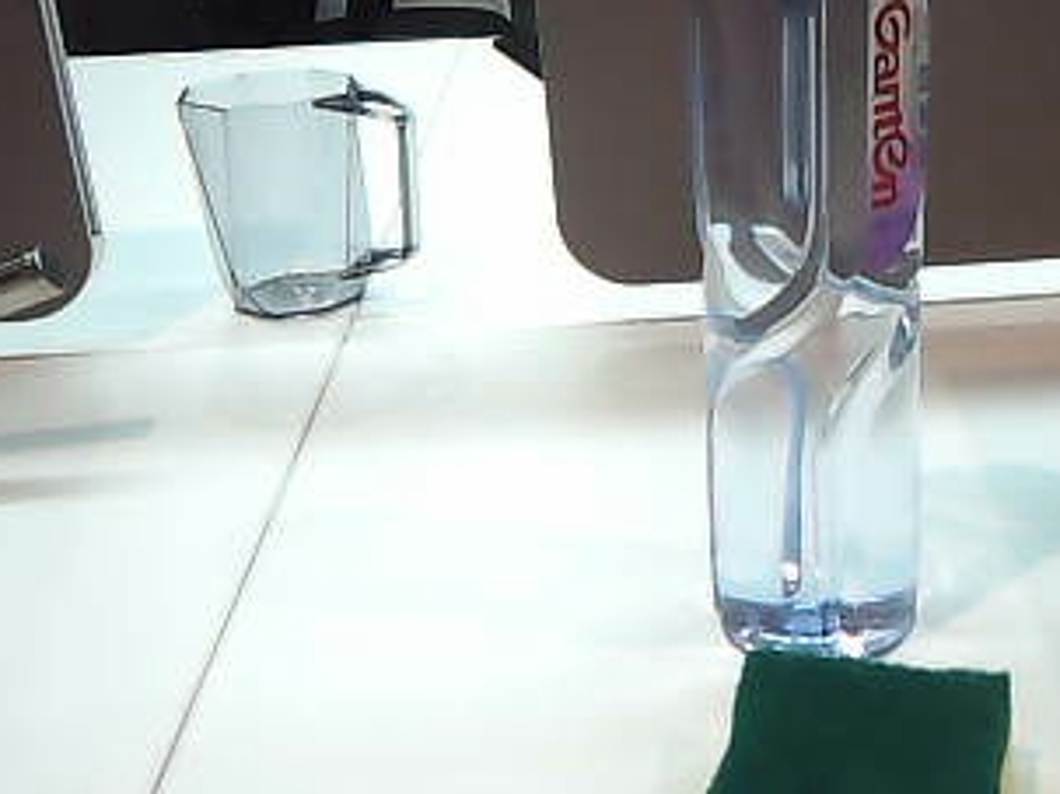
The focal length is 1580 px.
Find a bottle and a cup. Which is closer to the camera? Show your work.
Bottle: pixel (813, 40), depth: about 39.3 cm
Cup: pixel (274, 145), depth: about 71.6 cm
Depths: 39.3 < 71.6
Answer: bottle
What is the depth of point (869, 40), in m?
0.40
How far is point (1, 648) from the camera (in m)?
0.49
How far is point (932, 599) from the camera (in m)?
0.49
